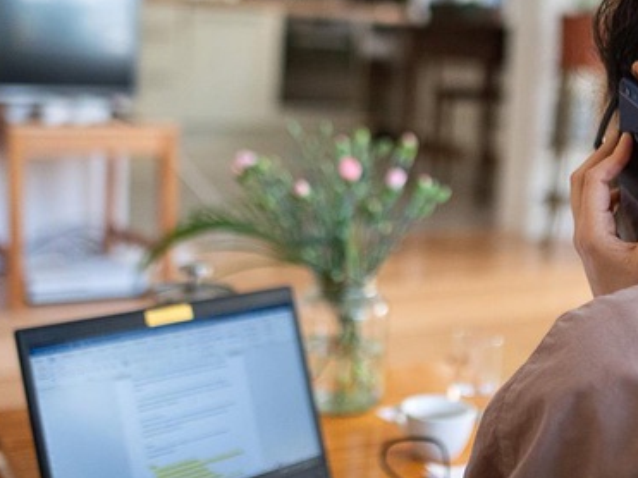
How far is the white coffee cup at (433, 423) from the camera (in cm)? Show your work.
Opposite edges: (403, 399), (469, 441)
Physical span ≈ 9.8 cm
Span in pixels = √((469 - 403)² + (441 - 399)²) = 78 px
Focal length ≈ 1100 px
Distance from the camera = focal length · physical span / span in pixels = 1100 · 9.8 / 78 = 138.2 cm
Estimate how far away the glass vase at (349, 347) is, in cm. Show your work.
Opposite edges: (347, 290), (347, 415)
Physical span ≈ 17.5 cm
Span in pixels = 415 - 290 = 125 px
Distance from the camera = focal length · physical span / span in pixels = 1100 · 17.5 / 125 = 154.0 cm
